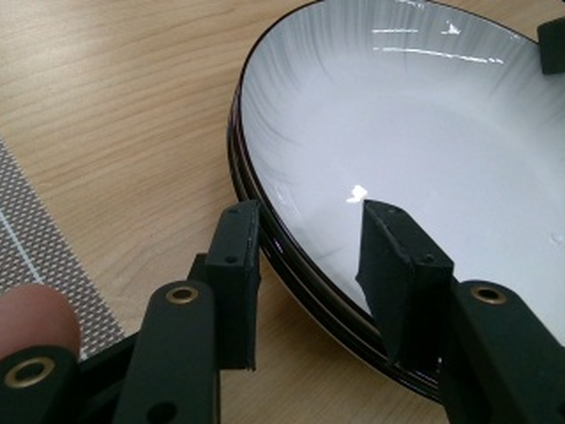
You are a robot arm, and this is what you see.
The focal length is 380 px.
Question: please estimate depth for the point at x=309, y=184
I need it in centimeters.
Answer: 13.8 cm

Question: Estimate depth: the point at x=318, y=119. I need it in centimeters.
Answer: 16.1 cm

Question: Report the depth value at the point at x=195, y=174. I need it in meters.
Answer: 0.159 m

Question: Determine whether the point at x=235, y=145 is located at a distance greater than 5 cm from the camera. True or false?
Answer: true

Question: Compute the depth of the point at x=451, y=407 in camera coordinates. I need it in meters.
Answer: 0.067 m

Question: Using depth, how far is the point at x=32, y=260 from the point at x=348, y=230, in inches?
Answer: 4.2 in

